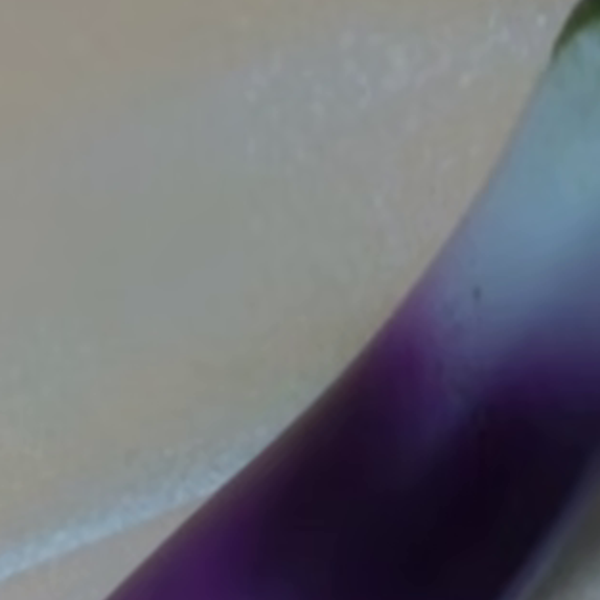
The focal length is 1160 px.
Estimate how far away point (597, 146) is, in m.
0.162
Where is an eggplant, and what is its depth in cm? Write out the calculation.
Location: (397, 505)
Endpoints: (330, 385), (546, 557)
Size in the image = sqrt((546 - 330)**2 + (557 - 385)**2) = 276 px
True size ~ 4.0 cm
Distance from the camera = focal length * true size / size in the image = 1160 * 4.0 / 276 = 16.8 cm
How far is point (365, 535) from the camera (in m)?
0.162
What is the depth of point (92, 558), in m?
0.222
